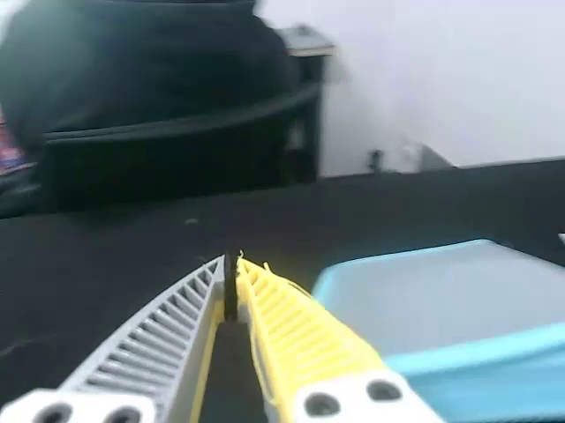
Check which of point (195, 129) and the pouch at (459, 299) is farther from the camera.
Point (195, 129)
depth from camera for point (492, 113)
Roughly 99.3 cm
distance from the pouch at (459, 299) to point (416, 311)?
Roughly 4.1 cm
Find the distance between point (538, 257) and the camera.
Roughly 37.9 cm
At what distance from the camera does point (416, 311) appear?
Roughly 32.4 cm
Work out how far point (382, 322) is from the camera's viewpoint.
Roughly 31.4 cm
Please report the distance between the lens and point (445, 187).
Roughly 52.3 cm
